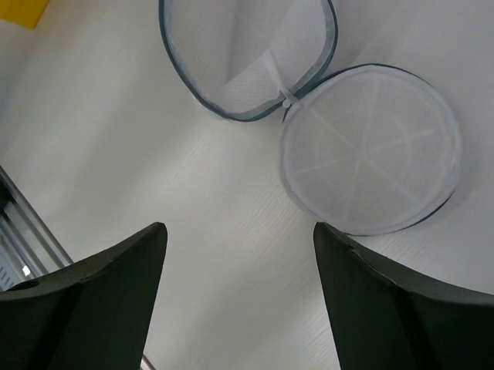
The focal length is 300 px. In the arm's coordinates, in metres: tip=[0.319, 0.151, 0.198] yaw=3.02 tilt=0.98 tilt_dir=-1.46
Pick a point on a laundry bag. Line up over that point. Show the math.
Laundry bag: at (370, 147)
Going straight down, the gripper lands at: (297, 217)
Error right in the picture ≈ 0.075 m
Error up in the picture ≈ 0.071 m
Picture right, in the arm's axes = (cos(yaw), sin(yaw)) = (cos(3.02), sin(3.02)) = (-0.993, 0.121)
Picture up, in the arm's axes = (-sin(yaw), cos(yaw)) = (-0.121, -0.993)
Move = error right × picture right + error up × picture up = 0.075 × (-0.993, 0.121) + 0.071 × (-0.121, -0.993) = (-0.083, -0.061) m
Target = tip + move = (0.319, 0.151) + (-0.083, -0.061) = (0.236, 0.090) m
Length of the move = √((-0.083)² + (-0.061)²) = 0.103 m
Lined up to begin with (within 0.02 m)? 0.103 ≥ 0.02, so no
